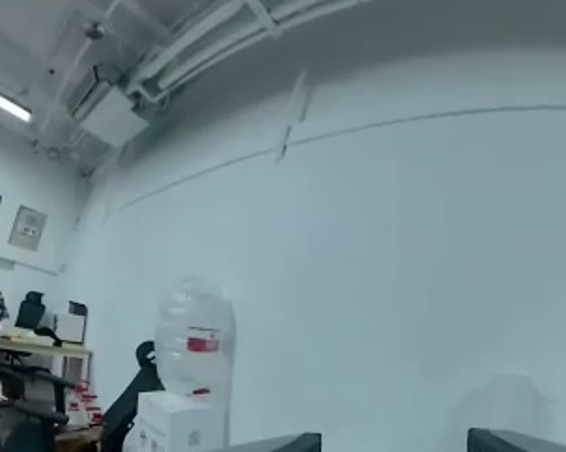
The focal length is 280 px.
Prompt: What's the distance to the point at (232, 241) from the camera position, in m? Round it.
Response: 1.70 m

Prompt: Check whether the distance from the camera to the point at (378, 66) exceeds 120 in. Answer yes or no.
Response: no

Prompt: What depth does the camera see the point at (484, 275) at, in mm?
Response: 747 mm

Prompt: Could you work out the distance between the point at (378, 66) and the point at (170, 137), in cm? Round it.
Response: 230 cm

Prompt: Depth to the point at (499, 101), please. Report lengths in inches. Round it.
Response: 39 in

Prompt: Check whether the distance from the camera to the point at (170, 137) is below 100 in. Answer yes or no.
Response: no

